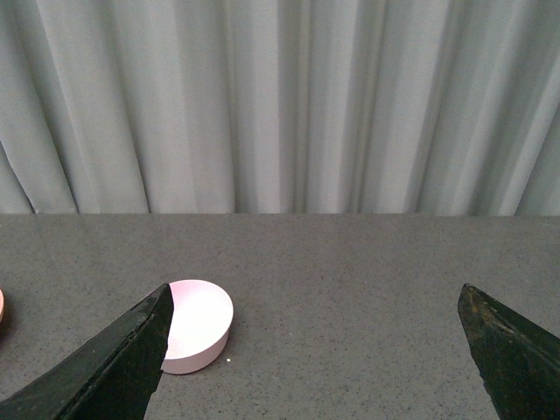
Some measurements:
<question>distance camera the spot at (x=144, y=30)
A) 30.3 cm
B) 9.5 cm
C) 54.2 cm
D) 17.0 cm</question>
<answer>C</answer>
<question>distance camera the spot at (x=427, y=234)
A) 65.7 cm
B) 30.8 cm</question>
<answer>A</answer>
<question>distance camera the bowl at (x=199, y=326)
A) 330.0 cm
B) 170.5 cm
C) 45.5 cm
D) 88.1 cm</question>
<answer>C</answer>
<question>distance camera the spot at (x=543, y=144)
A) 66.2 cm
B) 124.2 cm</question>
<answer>A</answer>
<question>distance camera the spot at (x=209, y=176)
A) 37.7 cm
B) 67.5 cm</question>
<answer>B</answer>
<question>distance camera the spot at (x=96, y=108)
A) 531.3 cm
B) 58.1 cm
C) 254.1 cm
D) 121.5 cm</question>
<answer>B</answer>
